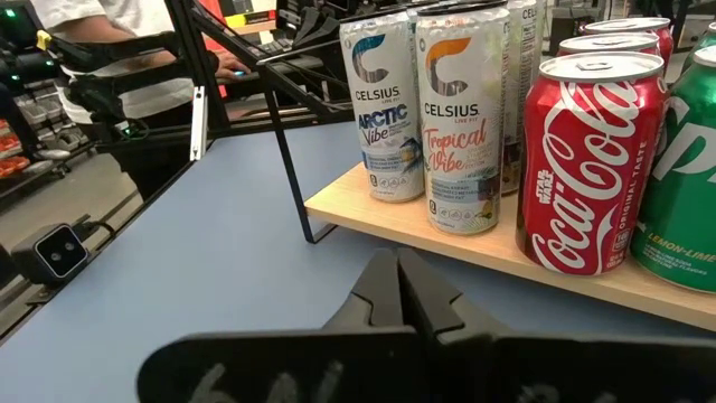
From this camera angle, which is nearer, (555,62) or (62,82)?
(555,62)

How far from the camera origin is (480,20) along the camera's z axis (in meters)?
0.201

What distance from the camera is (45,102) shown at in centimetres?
321.3

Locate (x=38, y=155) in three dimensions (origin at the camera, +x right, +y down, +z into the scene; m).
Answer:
(-2.861, -0.432, 3.151)

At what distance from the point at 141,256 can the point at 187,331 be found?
15.2 centimetres

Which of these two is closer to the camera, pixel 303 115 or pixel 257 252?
pixel 257 252

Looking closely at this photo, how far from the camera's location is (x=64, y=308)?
1.075 ft

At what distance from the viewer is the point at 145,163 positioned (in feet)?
2.741

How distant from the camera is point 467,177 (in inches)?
9.87

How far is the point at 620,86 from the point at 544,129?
37 millimetres

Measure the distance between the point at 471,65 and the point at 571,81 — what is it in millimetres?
58

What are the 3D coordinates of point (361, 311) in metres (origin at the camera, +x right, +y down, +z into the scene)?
(0.000, 0.020, 0.066)

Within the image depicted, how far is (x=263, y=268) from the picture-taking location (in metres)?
0.338

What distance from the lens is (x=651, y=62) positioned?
17.3 cm

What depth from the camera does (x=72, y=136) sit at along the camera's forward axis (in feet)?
11.505

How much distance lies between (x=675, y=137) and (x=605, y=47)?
6.2 centimetres

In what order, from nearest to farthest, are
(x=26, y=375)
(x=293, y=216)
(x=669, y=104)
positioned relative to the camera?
1. (x=669, y=104)
2. (x=26, y=375)
3. (x=293, y=216)

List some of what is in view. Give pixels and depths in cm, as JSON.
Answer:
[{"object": "green can", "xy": [677, 190], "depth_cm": 18.7}, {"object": "red cola can", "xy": [587, 162], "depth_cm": 18.4}]
